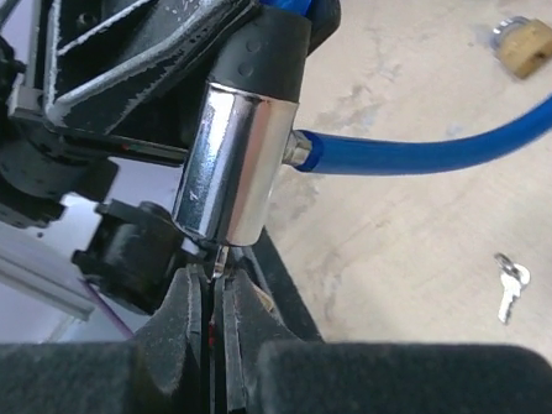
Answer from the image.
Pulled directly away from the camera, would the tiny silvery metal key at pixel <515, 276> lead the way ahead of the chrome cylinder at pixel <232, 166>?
yes
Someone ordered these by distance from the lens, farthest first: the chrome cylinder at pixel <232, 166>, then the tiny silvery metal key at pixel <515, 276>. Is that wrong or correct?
wrong
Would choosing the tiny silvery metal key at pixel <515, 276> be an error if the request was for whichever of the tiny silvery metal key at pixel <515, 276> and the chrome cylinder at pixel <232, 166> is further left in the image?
yes
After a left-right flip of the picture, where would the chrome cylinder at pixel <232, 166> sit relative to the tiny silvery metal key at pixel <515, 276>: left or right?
right
